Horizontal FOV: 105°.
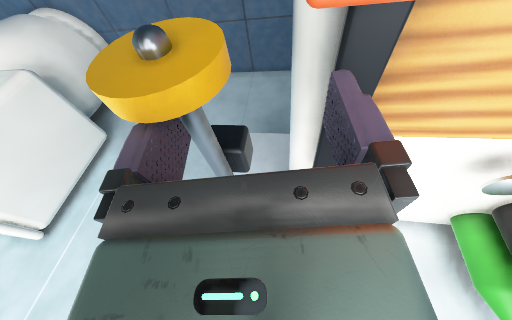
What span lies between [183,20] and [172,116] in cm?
7.1

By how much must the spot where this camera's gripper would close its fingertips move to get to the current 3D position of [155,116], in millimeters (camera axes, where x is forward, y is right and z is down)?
(-30, -45, 11)

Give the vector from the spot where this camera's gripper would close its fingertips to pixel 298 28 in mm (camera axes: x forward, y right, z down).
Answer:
(44, 41, -81)

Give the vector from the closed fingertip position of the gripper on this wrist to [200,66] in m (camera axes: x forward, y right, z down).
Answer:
(-0.033, -0.022, -0.012)

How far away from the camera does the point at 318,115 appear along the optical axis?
230 mm

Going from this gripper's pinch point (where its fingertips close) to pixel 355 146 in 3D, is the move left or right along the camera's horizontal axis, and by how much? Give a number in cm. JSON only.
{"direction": "right", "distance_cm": 4.6}

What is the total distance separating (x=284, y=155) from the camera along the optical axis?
617mm

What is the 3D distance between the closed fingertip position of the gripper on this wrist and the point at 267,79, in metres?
1.06

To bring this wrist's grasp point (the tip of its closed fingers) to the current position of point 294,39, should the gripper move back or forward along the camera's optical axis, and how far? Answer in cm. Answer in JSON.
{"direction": "forward", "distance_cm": 6.3}

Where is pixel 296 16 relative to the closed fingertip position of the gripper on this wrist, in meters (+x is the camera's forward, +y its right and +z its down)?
(0.043, 0.039, -0.091)

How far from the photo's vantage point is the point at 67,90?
2.920 feet

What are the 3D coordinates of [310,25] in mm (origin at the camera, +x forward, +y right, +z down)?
(160, 44, -109)

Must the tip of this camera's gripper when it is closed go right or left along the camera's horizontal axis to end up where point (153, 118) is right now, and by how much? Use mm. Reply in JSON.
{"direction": "left", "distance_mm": 47}

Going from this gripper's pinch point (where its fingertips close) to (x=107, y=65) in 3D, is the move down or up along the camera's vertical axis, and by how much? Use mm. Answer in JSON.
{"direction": "up", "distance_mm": 18}

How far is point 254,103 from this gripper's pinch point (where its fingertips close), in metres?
0.92

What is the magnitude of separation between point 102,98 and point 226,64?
0.06m

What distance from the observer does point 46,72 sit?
32.84 inches

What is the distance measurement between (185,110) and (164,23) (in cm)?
7.1

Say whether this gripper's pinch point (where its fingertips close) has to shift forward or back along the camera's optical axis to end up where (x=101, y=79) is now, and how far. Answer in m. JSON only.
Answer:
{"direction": "back", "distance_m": 0.028}

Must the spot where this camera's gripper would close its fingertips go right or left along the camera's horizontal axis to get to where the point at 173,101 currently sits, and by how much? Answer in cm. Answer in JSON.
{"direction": "left", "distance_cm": 3.5}
